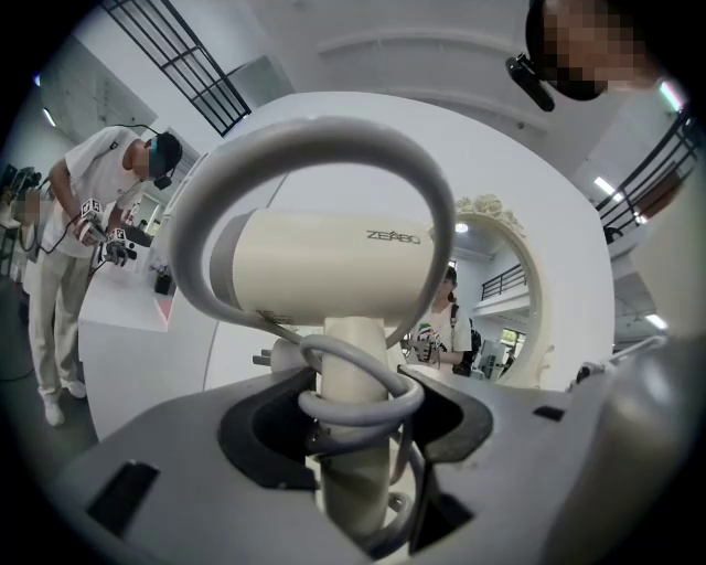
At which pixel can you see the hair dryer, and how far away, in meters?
(330, 259), 0.073 meters

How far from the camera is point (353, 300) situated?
75 mm

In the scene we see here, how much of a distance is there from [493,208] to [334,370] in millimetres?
664

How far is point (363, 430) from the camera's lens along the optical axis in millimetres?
59

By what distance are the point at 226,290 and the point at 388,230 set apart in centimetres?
8.9

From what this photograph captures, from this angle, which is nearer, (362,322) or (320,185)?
(362,322)

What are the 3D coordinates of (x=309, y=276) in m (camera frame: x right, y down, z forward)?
(-0.020, -0.002, 0.070)

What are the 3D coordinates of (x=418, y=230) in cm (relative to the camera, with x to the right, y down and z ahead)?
(3.7, -3.1, 9.2)

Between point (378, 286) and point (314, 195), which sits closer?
point (378, 286)

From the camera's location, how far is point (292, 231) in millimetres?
75

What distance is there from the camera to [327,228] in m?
0.078

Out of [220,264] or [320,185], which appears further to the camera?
[320,185]

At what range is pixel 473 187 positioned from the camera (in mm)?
501

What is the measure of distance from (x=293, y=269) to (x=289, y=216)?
0.031 metres

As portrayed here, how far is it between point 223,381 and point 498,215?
129.7 centimetres

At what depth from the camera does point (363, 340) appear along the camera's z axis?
0.251ft

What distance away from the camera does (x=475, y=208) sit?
459 millimetres

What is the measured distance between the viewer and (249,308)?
7.5 cm
